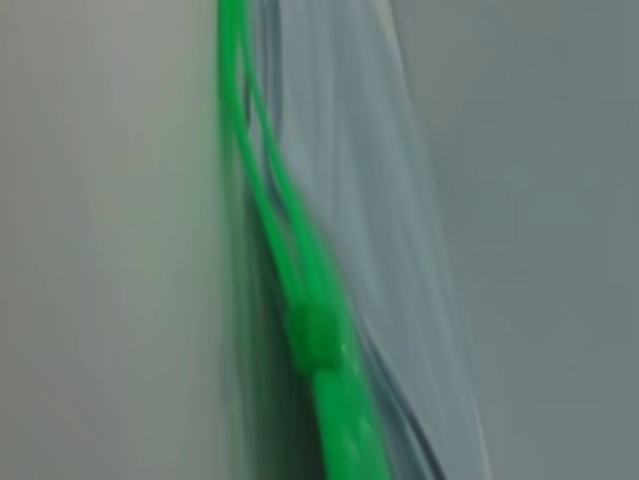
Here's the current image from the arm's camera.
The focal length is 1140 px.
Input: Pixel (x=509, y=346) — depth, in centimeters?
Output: 45.2 cm
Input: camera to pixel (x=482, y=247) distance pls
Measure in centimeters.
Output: 46.4 cm
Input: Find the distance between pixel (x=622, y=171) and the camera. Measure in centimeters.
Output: 45.4 cm
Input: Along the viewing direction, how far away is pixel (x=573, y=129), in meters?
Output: 0.463 m
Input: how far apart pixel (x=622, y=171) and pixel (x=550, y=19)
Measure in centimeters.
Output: 7.3 cm
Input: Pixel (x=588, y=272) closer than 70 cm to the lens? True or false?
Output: true
